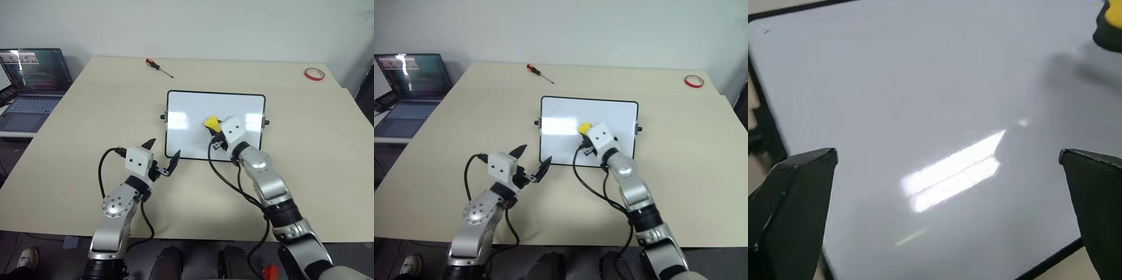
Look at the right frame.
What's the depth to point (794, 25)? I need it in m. Roughly 0.203 m from the viewpoint.
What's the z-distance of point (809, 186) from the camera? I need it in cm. Approximately 7.9 cm.
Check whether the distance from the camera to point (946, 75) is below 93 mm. Nope.
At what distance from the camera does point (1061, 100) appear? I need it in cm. I'd say 24.6 cm.
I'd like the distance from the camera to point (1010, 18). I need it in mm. Somewhere near 265 mm.
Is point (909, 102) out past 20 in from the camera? Nope.
